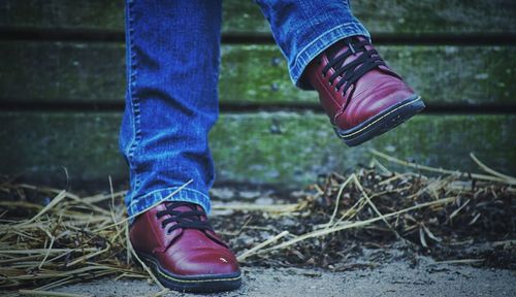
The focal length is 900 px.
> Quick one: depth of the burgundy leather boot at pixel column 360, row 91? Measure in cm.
155.5cm from the camera.
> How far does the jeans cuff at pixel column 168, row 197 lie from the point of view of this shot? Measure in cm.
Close to 168.1cm.
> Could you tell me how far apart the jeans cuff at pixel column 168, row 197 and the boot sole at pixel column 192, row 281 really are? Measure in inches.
roughly 7.5in
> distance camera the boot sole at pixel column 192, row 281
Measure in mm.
It's 1559mm away.
